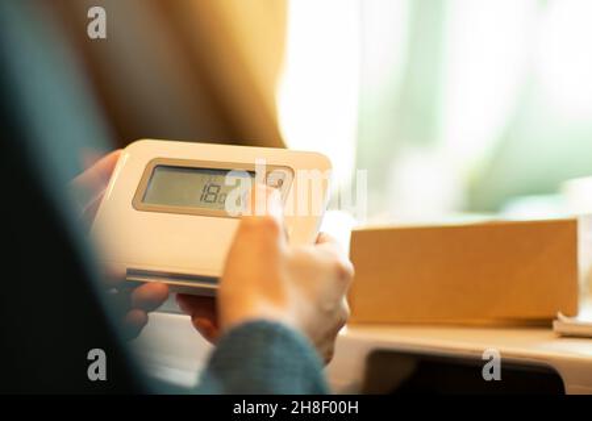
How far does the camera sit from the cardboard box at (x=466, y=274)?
around 38.7 inches
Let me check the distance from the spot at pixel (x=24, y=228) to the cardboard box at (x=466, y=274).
around 21.4 inches
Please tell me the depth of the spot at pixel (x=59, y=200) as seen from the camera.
around 20.1 inches
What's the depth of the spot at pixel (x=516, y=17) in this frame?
around 51.4 inches
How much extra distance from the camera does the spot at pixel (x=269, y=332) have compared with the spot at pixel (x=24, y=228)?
around 3.2 inches
